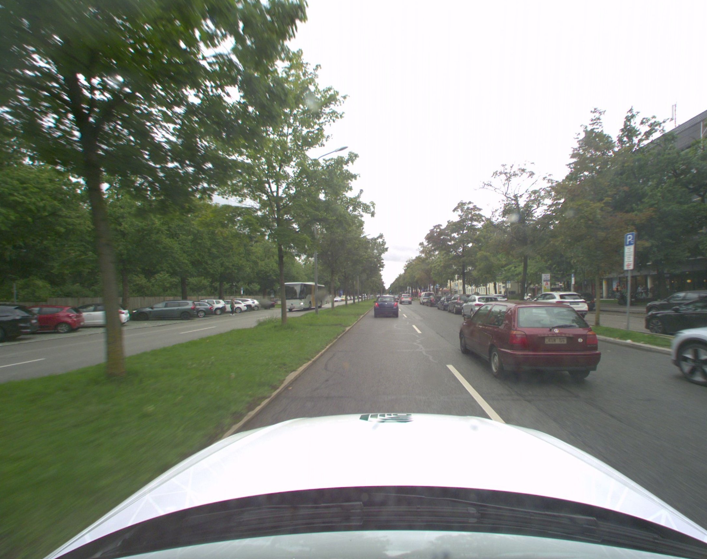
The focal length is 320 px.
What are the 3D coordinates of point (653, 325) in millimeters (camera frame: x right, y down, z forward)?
(10997, 1647, 10580)

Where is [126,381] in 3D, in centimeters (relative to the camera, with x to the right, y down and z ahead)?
(-338, 152, 505)

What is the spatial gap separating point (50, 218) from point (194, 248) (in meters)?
16.4

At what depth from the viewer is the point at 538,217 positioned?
18973 millimetres

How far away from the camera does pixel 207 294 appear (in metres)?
61.9

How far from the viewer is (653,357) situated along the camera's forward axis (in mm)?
7016

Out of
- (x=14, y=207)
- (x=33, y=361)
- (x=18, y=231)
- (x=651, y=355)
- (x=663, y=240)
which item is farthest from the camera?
(x=663, y=240)

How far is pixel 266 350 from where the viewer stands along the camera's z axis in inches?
319

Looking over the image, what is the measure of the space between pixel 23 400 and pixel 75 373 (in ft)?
6.99

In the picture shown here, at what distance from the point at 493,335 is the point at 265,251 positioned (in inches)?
2295

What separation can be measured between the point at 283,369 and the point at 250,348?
8.24ft

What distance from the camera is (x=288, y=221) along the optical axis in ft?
47.6

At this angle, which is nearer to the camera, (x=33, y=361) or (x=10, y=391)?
(x=10, y=391)

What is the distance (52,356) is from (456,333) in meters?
13.0

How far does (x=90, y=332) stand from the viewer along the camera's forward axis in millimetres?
19620

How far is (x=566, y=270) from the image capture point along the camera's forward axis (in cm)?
3223

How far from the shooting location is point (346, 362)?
7.34 m

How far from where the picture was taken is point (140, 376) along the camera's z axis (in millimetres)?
5291

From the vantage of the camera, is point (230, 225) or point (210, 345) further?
point (230, 225)

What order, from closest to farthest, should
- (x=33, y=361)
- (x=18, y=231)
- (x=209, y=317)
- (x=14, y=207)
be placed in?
(x=33, y=361), (x=14, y=207), (x=18, y=231), (x=209, y=317)

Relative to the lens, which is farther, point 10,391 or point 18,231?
point 18,231

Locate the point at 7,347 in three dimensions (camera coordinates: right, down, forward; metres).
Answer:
(-13.90, 2.74, 14.05)

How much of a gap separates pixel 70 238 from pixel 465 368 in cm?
2430
